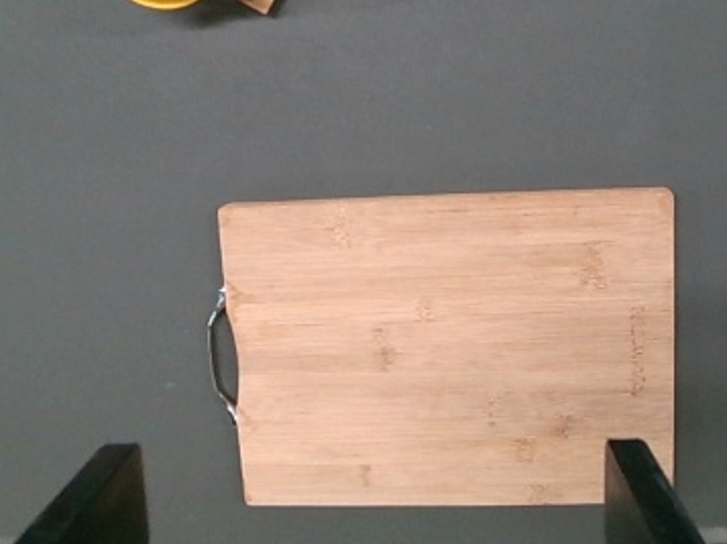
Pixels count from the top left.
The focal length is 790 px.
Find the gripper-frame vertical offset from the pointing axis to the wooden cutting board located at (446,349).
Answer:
It's 9.0 centimetres down.
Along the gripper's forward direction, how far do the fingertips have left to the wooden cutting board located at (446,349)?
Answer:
Estimated 41.6 centimetres.
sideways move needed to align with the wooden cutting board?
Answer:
About 2.4 centimetres to the right.
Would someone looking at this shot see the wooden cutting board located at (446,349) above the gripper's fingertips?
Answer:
Yes.
